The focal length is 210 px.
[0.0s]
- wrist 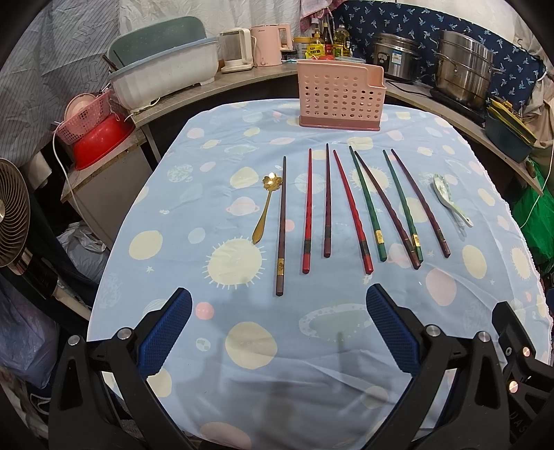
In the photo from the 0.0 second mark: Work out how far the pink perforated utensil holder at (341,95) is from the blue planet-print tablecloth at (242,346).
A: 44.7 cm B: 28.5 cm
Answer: A
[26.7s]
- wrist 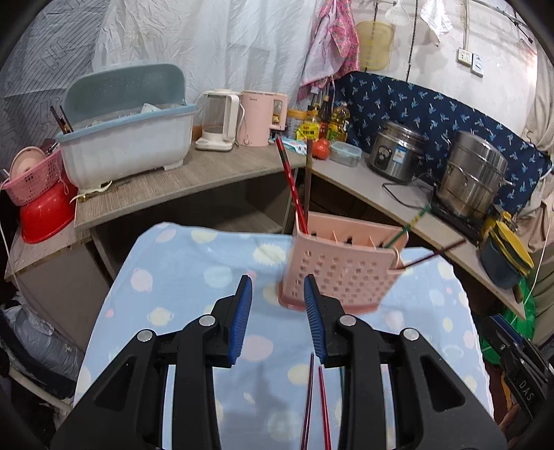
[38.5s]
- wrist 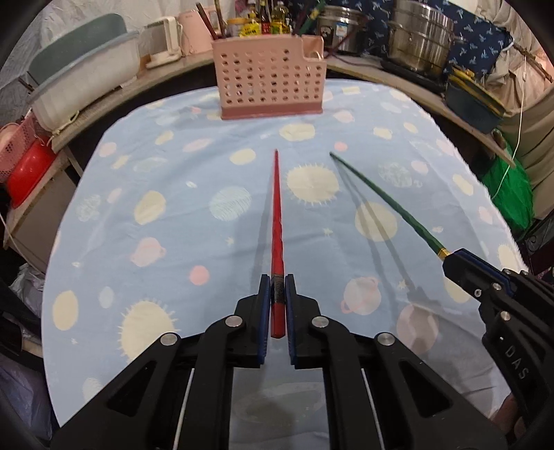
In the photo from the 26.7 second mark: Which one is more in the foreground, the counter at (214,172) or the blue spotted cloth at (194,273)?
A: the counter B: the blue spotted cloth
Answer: B
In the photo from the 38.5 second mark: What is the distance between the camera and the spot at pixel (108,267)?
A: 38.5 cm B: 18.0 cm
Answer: B
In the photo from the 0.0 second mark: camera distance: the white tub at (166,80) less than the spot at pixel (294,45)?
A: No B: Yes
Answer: B
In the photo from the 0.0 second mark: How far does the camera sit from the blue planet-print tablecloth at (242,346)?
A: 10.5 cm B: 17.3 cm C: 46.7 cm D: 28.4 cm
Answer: B
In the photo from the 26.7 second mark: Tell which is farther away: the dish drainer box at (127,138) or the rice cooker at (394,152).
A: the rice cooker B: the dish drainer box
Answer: A
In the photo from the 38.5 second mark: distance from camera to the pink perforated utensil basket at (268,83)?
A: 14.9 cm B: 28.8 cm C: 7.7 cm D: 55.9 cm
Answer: B
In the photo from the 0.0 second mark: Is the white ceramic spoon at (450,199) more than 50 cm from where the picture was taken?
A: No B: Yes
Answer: A
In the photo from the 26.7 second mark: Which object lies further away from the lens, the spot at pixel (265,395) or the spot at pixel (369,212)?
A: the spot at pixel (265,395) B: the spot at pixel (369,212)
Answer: B
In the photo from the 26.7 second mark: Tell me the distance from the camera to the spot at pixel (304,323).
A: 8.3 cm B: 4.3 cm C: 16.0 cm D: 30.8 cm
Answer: D
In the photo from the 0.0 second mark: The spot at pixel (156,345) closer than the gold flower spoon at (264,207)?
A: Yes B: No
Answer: A
